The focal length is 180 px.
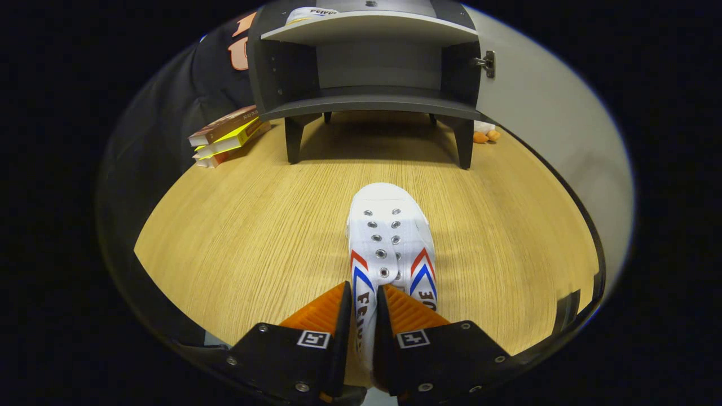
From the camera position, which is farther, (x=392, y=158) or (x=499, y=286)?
(x=392, y=158)

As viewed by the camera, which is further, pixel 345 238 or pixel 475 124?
pixel 475 124

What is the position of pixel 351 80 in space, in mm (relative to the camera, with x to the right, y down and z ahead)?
(-37, -379, 356)

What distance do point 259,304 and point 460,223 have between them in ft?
0.834

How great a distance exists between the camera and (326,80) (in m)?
0.354

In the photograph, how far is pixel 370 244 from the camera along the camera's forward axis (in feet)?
0.487

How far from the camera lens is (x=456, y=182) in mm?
255

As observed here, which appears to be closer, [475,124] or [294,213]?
[294,213]

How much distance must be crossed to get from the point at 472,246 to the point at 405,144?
252 mm

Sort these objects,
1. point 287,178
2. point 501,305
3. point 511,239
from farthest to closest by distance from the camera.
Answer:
point 287,178, point 511,239, point 501,305

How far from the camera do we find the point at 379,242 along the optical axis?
150mm

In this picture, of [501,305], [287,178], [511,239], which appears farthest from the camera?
[287,178]

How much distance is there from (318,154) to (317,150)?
0.020 metres

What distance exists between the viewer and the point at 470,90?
21.4 cm

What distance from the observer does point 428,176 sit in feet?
0.870

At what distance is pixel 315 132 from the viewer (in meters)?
0.388

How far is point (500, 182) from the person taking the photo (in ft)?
0.842

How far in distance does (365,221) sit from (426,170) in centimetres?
17.0

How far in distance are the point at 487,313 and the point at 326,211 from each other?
235 millimetres

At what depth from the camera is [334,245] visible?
0.198 m

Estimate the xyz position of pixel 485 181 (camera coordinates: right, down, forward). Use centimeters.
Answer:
(20.0, -5.4, 25.8)

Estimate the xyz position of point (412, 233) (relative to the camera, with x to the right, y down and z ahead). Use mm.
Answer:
(40, 22, 154)

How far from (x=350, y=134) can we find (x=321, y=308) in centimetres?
37.7
